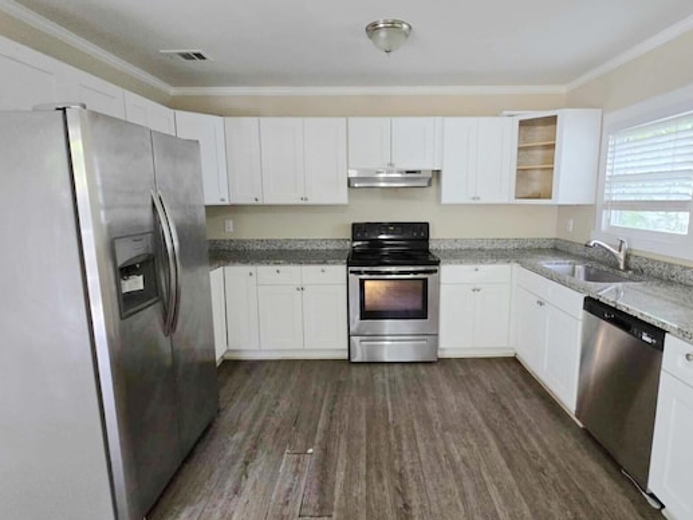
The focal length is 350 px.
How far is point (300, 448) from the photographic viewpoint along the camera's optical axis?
2229mm

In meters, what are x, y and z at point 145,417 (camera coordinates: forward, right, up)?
(1.73, -0.93, -0.73)

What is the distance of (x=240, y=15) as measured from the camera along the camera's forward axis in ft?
6.76

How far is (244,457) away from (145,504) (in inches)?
21.5

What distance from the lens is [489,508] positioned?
1747 millimetres

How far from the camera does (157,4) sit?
1.98 metres

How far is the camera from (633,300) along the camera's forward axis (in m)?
1.82

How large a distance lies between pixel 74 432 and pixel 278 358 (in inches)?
76.8

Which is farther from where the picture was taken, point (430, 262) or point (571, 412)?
point (430, 262)

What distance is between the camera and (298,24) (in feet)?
7.06

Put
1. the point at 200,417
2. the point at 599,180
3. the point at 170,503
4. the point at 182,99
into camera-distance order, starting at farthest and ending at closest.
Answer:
the point at 182,99, the point at 599,180, the point at 200,417, the point at 170,503

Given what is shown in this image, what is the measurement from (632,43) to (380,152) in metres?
2.04

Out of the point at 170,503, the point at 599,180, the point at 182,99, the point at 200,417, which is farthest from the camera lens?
the point at 182,99

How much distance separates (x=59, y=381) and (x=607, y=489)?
2.64 meters

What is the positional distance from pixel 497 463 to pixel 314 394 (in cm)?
137

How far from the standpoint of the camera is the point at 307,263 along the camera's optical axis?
10.4ft

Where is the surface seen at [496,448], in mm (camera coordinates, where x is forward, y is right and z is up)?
(2135, 927, -1146)

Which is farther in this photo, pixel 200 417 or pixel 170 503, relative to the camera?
pixel 200 417

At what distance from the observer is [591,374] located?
207cm

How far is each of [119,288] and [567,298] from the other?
2.56 meters

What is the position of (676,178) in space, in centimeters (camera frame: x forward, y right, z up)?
(215, 218, 54)

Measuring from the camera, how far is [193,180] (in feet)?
6.99

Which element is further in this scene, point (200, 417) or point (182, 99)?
point (182, 99)
